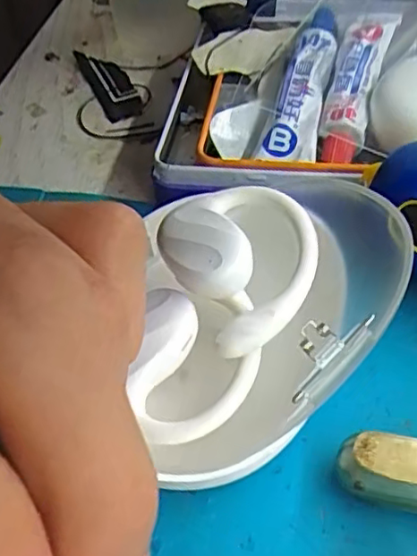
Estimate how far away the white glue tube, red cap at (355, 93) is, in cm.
21.1
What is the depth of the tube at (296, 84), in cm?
21.3
